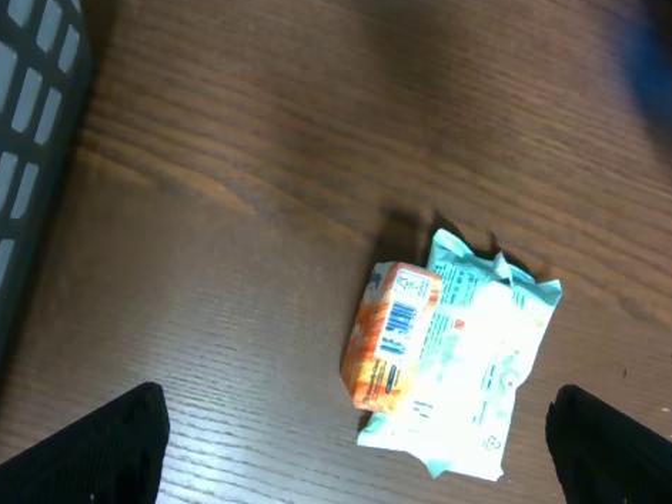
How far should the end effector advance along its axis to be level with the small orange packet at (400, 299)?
Approximately 12.5 centimetres.
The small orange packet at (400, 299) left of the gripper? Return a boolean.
False
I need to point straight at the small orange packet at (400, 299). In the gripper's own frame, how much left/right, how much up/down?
2.3 centimetres to the right, 5.2 centimetres down.
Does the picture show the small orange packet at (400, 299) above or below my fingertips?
Above.
